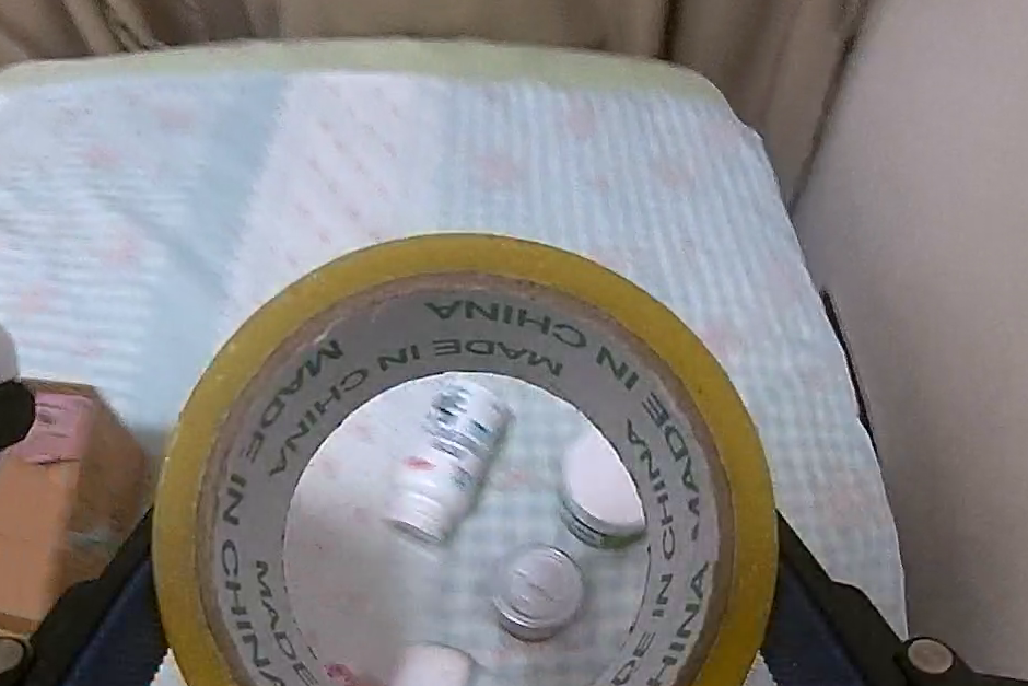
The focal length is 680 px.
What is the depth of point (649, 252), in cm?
56.1
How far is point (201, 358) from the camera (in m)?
0.494
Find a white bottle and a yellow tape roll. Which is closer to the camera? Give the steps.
White bottle: at (467, 421), depth ≈ 47.1 cm
Yellow tape roll: at (394, 313), depth ≈ 10.2 cm
Depths: 10.2 < 47.1
Closer: yellow tape roll
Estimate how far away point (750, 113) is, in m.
0.807
